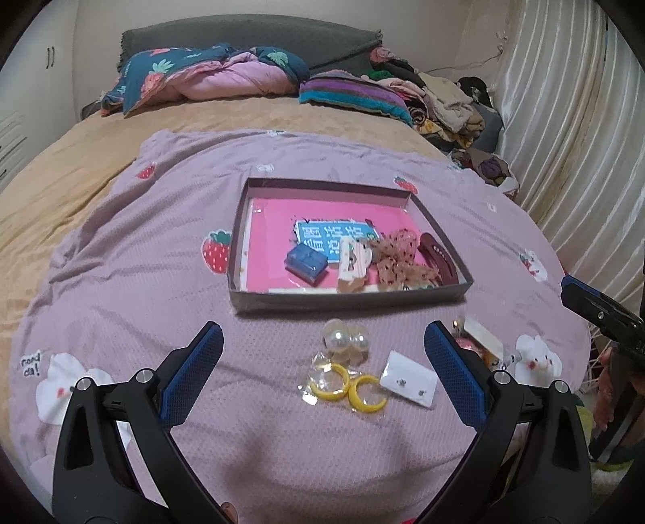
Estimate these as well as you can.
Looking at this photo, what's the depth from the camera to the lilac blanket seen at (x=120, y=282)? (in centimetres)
Relative to the camera, the lilac blanket seen at (x=120, y=282) sits at a depth of 23.2cm.
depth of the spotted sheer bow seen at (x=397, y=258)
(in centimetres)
From the viewpoint of this photo, the spotted sheer bow seen at (x=397, y=258) is 31.9cm away.
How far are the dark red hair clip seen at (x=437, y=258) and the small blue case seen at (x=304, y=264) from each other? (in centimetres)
Straight-line distance, the dark red hair clip seen at (x=437, y=258) to the small blue case seen at (x=304, y=264): 19.1cm.
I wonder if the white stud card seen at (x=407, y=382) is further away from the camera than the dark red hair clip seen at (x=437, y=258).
no
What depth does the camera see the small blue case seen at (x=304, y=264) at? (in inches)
In this image, the depth of the small blue case seen at (x=304, y=264) is roughly 11.0in.
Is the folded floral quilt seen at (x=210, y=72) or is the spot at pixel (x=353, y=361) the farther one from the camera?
Measured from the camera, the farther of the folded floral quilt seen at (x=210, y=72) and the spot at pixel (x=353, y=361) is the folded floral quilt seen at (x=210, y=72).
